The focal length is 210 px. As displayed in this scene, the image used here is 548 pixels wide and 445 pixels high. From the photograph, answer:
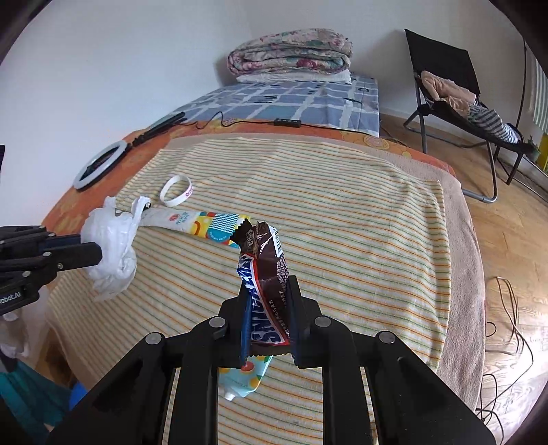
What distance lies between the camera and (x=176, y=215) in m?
0.262

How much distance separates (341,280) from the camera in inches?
7.77

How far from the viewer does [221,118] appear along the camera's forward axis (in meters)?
0.609

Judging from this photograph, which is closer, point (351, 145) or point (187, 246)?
point (187, 246)

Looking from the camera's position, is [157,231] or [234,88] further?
[234,88]

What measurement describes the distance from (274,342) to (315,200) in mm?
201

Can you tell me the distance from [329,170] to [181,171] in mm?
259

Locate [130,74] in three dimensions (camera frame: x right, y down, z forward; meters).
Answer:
(-0.619, -0.682, 0.595)

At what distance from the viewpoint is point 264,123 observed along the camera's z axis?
1.609ft

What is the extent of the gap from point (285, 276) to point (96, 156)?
87.7cm

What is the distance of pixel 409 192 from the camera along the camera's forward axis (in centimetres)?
25.7

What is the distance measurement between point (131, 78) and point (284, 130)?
805 millimetres

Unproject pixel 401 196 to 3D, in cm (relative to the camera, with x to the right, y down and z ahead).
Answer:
(18.7, -4.3, 25.3)

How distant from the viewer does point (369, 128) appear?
467 mm

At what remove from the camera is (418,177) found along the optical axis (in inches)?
10.96

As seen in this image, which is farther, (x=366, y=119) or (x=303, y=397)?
(x=366, y=119)

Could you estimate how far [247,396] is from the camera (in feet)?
0.445
